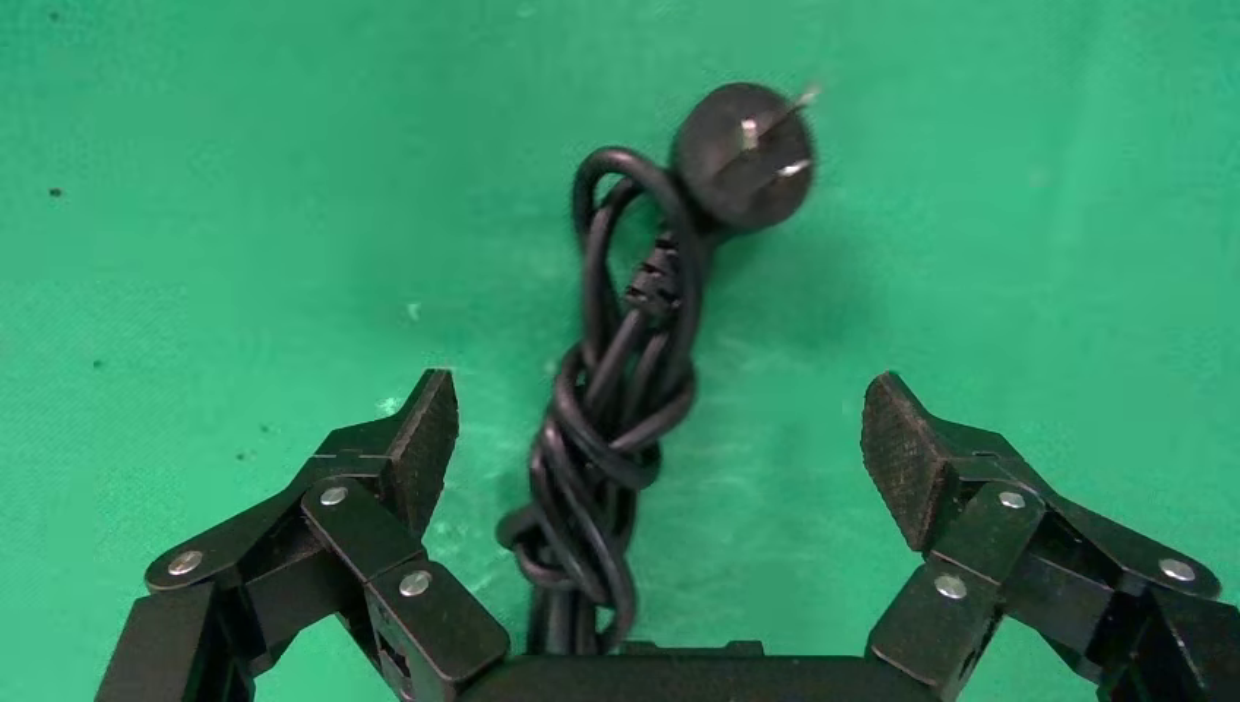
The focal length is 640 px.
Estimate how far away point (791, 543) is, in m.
0.206
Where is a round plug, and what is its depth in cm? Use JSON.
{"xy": [742, 149], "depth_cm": 15.0}
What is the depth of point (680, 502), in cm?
20.2
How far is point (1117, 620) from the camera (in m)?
0.096
